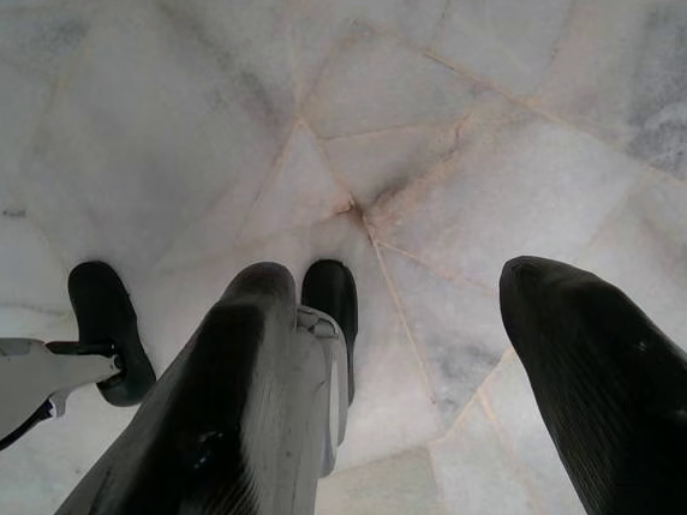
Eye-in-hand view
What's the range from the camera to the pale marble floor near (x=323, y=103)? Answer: About 622 mm.
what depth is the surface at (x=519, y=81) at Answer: I'd say 606 mm.
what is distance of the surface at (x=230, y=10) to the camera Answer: 622 mm from the camera.
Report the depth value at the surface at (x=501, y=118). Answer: Estimated at 610 mm.
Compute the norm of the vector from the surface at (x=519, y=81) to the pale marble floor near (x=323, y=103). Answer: They're about 251 mm apart.
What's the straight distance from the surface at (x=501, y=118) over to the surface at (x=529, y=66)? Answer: Somewhere around 74 mm.
